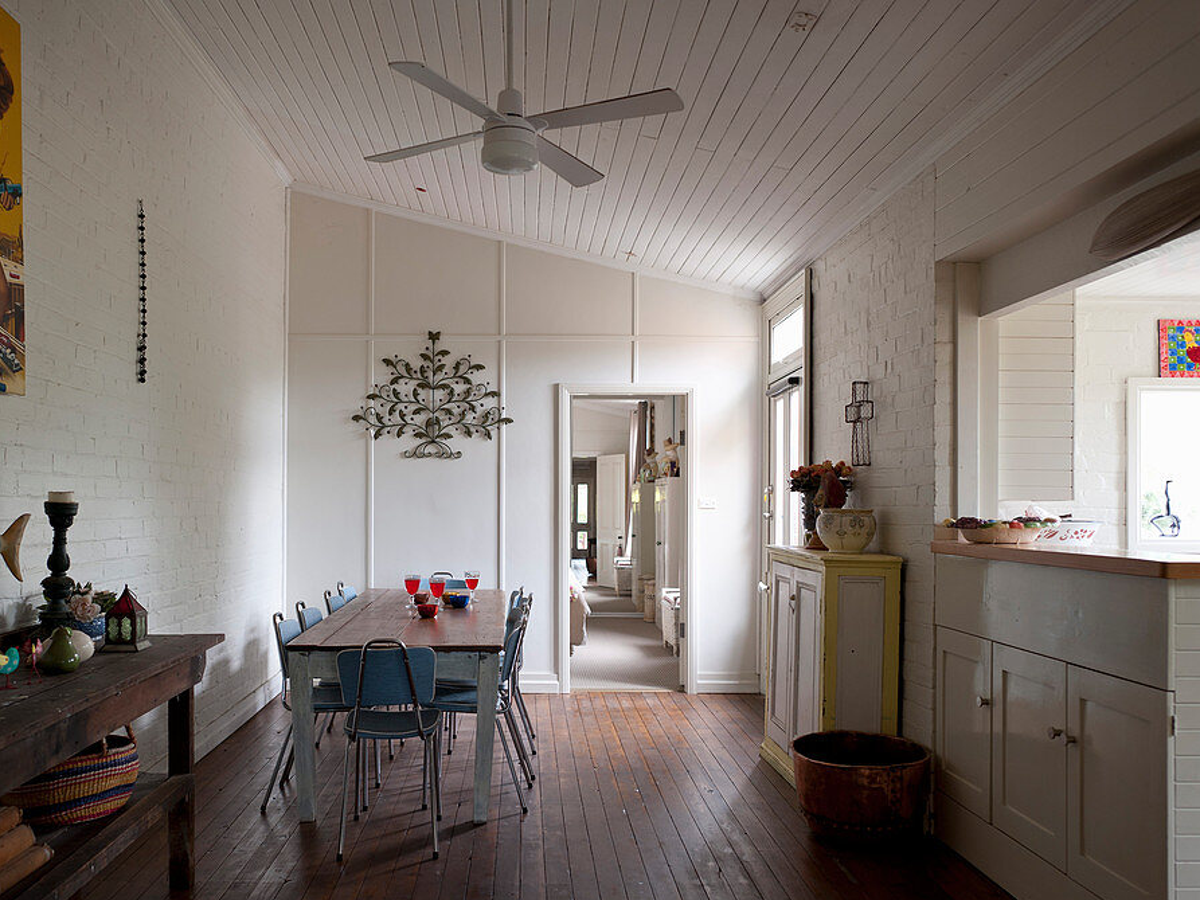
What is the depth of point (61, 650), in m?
2.693
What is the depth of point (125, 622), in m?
3.123
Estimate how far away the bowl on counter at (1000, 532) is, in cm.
360.4
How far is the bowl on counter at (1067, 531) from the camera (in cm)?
369.5
